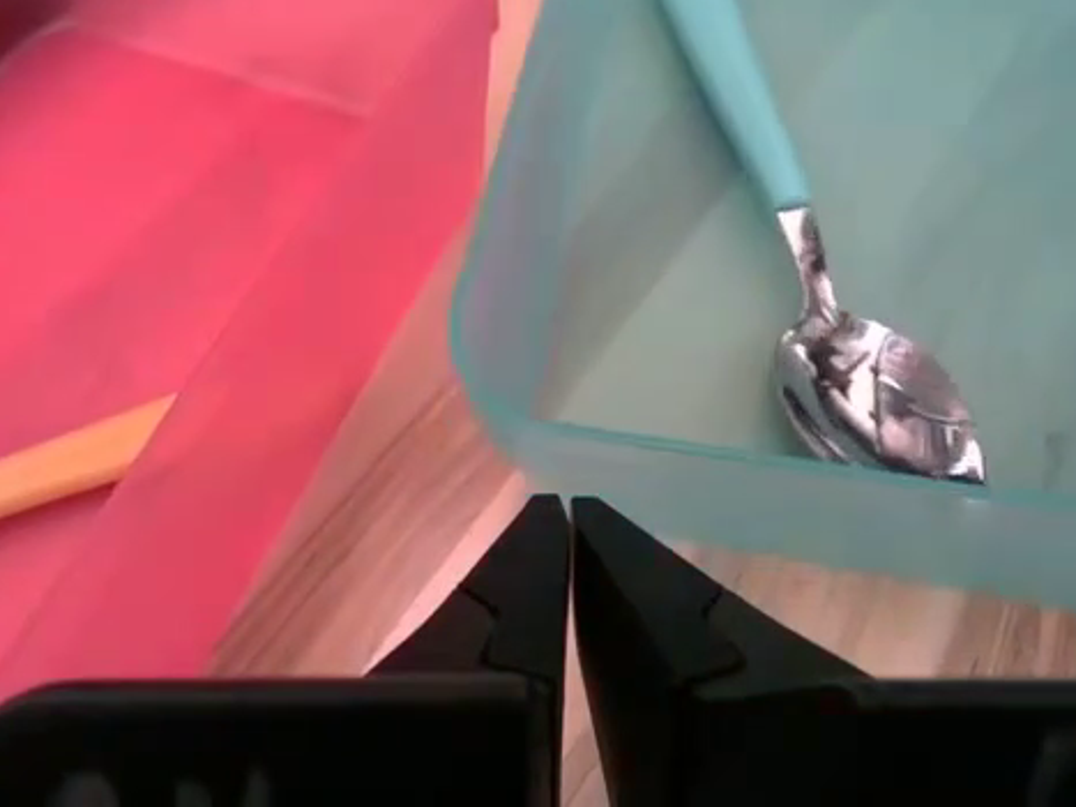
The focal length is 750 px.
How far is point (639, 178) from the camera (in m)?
0.208
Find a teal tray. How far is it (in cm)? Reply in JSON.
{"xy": [998, 100], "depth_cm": 21.2}
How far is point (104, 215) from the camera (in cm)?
21.5
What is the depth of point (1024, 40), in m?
0.221
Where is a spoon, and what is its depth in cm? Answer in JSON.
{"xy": [869, 393], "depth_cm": 15.9}
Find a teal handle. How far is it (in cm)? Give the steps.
Location: (736, 104)
Opposite edges: (708, 100), (764, 78)
Apparent size = sqrt((764 - 708)**2 + (100 - 78)**2) = 60 px
Real size ~ 1.6 cm
Distance = focal length * real size / apparent size = 750 * 1.6 / 60 = 20.0 cm
